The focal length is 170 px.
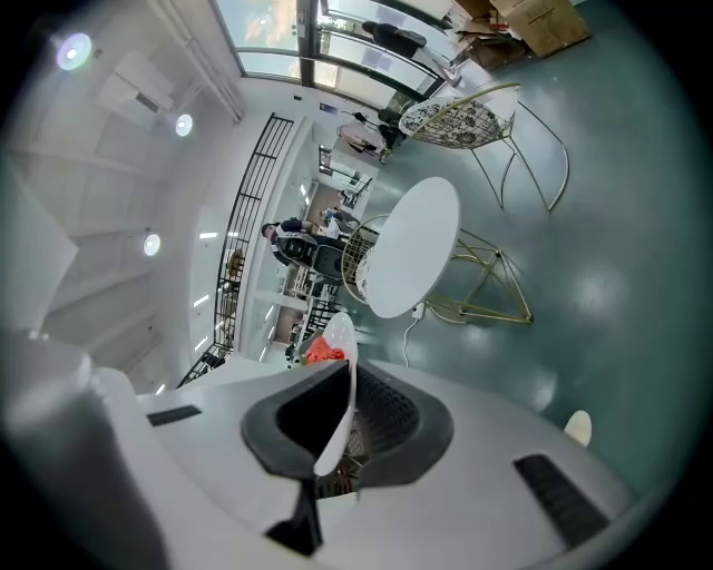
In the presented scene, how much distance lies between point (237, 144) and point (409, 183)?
5.088 metres

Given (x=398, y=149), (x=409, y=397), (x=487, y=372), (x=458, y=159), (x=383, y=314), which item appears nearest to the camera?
(x=409, y=397)

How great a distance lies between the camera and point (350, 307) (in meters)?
3.053

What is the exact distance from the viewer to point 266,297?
15.878ft

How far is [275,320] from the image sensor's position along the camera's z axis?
5.441 meters

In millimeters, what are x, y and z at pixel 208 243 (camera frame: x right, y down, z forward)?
(-4451, -1151, 4108)

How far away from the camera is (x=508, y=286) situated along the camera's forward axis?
0.681 m

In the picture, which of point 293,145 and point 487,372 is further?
point 293,145

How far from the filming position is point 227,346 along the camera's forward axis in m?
4.896

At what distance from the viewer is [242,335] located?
486.4 cm

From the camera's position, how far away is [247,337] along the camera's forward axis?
190.37 inches

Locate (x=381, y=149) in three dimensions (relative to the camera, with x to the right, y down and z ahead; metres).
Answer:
(0.651, -3.280, 3.556)

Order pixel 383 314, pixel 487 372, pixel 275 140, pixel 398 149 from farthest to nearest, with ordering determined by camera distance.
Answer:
1. pixel 275 140
2. pixel 398 149
3. pixel 487 372
4. pixel 383 314

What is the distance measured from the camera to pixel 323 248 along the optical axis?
63.94 inches

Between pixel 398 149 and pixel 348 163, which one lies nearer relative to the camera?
pixel 398 149

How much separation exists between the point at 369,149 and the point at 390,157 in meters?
0.602

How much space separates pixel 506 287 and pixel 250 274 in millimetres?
5526

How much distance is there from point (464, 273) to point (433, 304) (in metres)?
0.317

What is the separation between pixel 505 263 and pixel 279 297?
529.6 centimetres

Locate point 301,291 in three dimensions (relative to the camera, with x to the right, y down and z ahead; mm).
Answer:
(-1633, 304, 4944)

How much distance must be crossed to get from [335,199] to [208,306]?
5731 mm

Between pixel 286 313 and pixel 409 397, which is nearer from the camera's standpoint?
pixel 409 397

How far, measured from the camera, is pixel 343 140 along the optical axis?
373.8 cm
